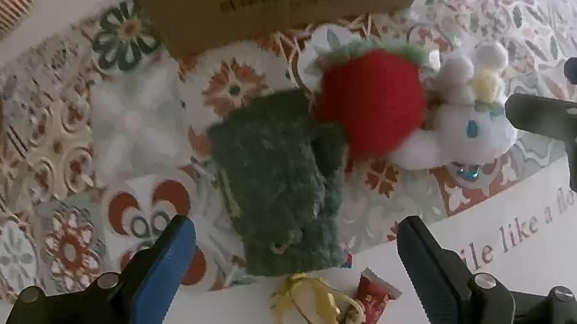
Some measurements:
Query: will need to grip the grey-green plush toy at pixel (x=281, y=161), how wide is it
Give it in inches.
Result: 3.0 in
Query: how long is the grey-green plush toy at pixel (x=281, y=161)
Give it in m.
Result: 0.119 m
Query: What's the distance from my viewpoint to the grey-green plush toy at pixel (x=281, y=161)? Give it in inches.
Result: 7.3 in
